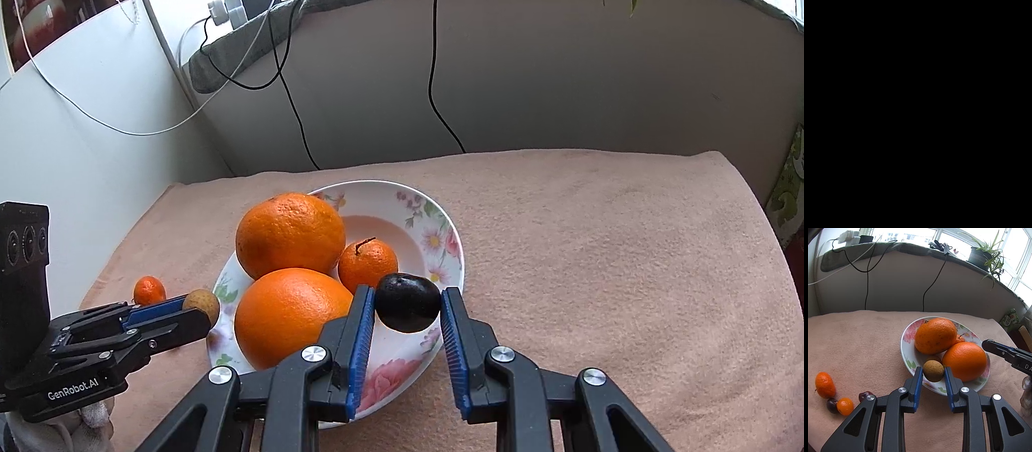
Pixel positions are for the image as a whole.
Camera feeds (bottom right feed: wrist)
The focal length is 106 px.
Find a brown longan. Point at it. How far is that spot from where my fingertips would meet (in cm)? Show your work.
Where the fingertips would meet: pixel (933, 370), depth ≈ 13.1 cm
Brown longan: pixel (933, 371), depth ≈ 11.2 cm
Ahead = object depth − fingertip depth = 11.2 − 13.1 = -1.9 cm
Right of the fingertips ≈ 0.0 cm
Down from the fingertips ≈ -0.4 cm
Distance = √(ahead² + right² + down²) = √((-1.9)² + 0.0² + (-0.4)²) = 1.9 cm
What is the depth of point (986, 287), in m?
0.459
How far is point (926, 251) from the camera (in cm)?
26.5
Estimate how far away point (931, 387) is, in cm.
13.0
